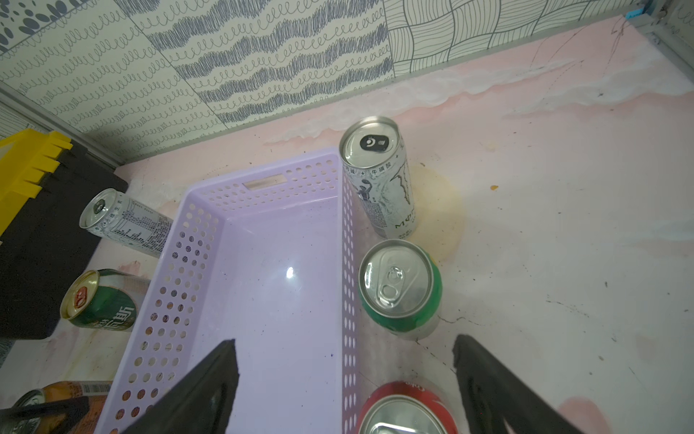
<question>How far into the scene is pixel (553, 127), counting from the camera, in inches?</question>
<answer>12.4</answer>
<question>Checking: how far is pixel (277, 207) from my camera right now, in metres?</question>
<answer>0.401</answer>
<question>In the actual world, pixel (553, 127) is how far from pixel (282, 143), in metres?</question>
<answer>0.429</answer>
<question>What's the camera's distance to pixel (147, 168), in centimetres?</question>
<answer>62.0</answer>
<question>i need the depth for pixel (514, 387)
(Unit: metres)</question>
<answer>0.066</answer>
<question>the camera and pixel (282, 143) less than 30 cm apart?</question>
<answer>No</answer>
